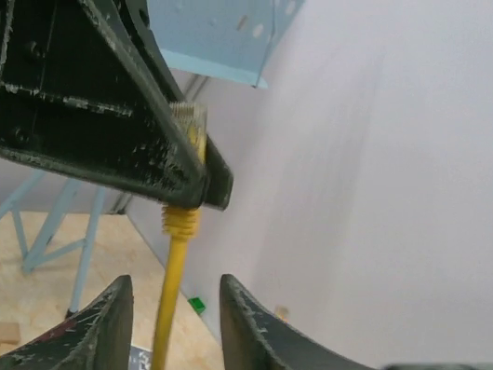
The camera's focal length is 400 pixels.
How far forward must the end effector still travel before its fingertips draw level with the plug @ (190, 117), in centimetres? 3.0 centimetres from the fingertips.
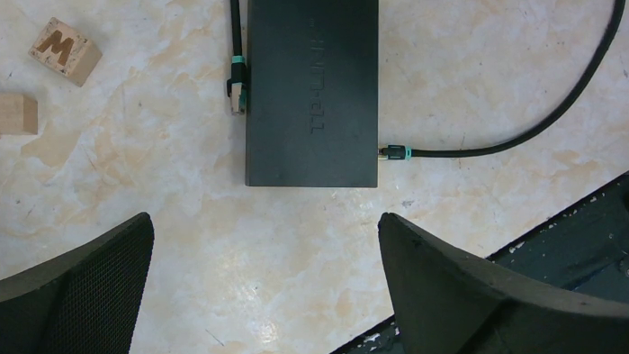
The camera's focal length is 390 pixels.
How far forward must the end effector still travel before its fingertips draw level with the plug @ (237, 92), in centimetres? 15.3 centimetres from the fingertips.
